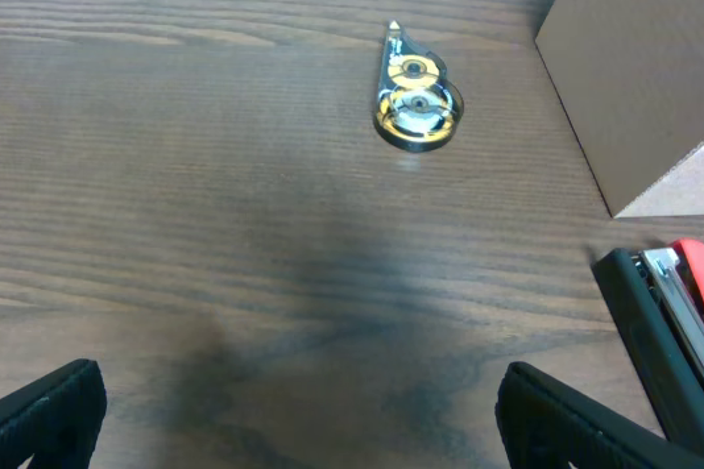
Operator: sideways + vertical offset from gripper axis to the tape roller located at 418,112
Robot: right by 0.064 meters, then up by 0.029 meters
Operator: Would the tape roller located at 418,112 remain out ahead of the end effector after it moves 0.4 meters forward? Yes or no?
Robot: no
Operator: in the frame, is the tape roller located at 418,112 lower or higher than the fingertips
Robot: higher
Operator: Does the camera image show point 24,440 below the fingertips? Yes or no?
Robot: yes
